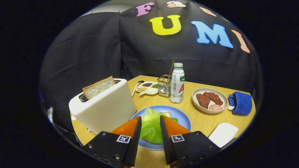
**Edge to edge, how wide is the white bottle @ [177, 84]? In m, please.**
0.055 meters.

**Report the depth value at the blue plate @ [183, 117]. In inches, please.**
8.8 inches.

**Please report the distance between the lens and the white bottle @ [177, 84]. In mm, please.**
305 millimeters.

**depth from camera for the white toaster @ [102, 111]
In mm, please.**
153 millimeters.

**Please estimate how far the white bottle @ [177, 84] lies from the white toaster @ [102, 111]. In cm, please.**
29.0 centimeters.

